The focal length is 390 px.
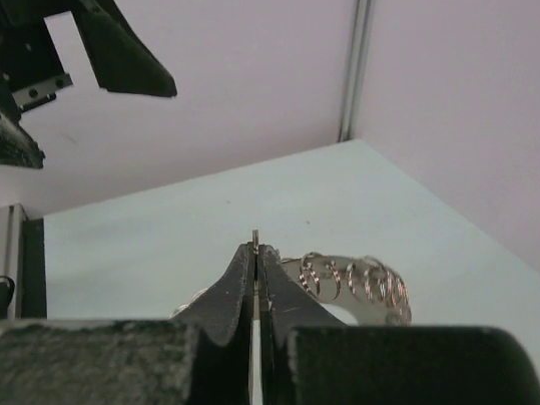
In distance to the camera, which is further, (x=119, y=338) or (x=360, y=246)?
(x=360, y=246)

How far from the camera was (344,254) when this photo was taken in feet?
2.097

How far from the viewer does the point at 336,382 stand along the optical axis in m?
0.031

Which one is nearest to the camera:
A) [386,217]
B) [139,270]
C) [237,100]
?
[139,270]

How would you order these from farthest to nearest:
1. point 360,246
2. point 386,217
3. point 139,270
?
point 386,217 > point 360,246 > point 139,270

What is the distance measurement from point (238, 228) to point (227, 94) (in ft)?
0.936

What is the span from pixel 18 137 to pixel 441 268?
1.958 ft

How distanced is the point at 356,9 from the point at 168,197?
539 millimetres

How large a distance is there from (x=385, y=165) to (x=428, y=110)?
156mm

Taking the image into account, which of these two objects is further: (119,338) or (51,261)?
(51,261)

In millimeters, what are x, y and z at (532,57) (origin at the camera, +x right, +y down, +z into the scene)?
(354, -195, 535)

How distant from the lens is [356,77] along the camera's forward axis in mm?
879

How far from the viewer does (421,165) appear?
0.781 m

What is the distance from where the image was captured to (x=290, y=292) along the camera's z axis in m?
0.097

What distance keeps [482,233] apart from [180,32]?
63.0 centimetres

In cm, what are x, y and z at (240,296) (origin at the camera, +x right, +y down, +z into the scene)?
(-0.7, 2.2, 9.3)

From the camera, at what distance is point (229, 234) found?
675mm

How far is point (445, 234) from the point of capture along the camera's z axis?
0.674 metres

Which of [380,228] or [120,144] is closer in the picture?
[380,228]

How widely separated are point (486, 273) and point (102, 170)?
70.4 cm

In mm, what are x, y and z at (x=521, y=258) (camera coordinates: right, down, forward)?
(400, 89, 626)

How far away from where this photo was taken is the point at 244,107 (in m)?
0.828

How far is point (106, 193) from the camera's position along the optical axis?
31.43 inches
